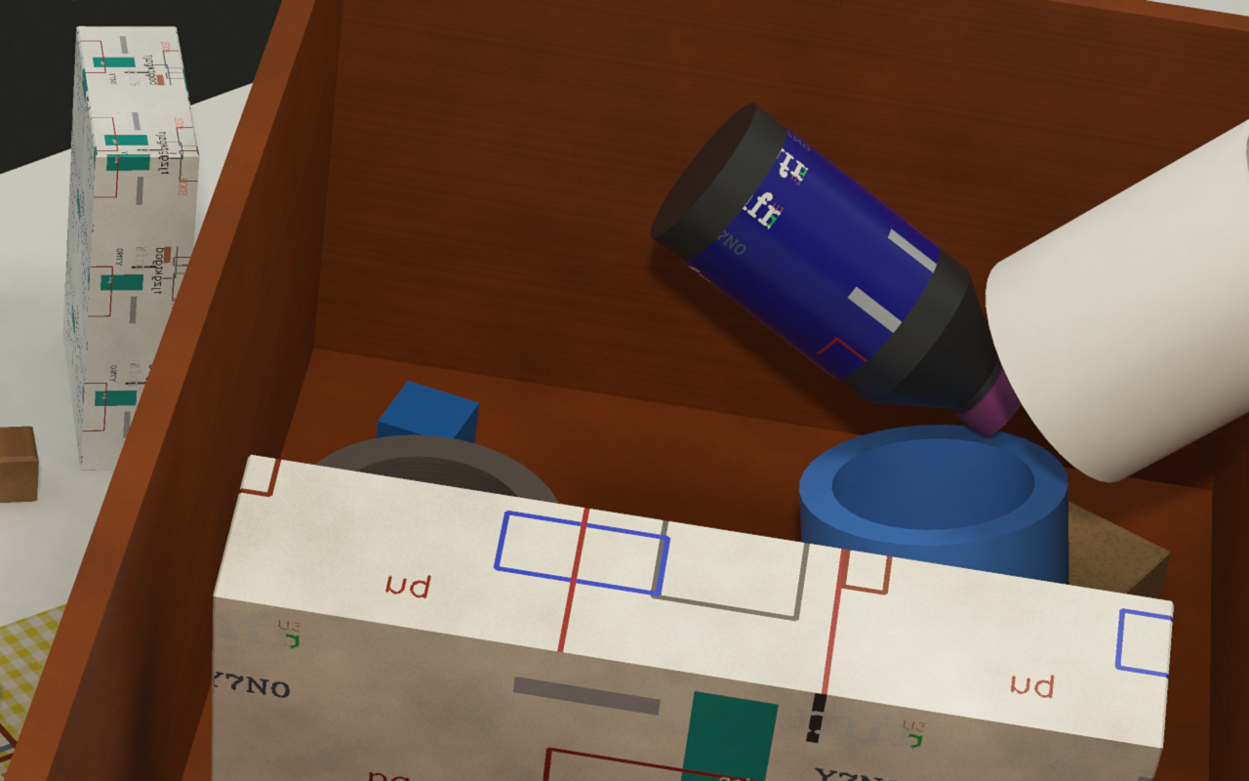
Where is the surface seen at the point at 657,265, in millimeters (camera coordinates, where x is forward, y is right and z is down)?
(1792, 13, -51)

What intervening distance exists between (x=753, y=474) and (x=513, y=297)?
0.401ft

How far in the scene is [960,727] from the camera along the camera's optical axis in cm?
139.0

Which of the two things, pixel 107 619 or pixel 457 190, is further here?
pixel 457 190

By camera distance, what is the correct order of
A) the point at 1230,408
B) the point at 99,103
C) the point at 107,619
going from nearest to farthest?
the point at 107,619
the point at 1230,408
the point at 99,103

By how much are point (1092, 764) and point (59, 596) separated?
471 millimetres

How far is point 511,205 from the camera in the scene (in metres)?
1.784

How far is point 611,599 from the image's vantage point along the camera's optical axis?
140.3cm

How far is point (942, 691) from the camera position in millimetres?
1390

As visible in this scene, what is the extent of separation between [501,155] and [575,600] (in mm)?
404

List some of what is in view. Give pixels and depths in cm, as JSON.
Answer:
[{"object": "bottle", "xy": [834, 272], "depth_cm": 163.7}]

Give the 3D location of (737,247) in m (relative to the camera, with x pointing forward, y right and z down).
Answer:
(1.635, 0.042, -0.053)

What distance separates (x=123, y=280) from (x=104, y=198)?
0.128ft

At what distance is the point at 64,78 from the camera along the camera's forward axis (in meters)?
3.354

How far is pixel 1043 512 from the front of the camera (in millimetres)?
1629

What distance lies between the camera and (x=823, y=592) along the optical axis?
4.633ft

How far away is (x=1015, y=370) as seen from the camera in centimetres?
156.5

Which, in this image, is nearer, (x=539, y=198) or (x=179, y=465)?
(x=179, y=465)
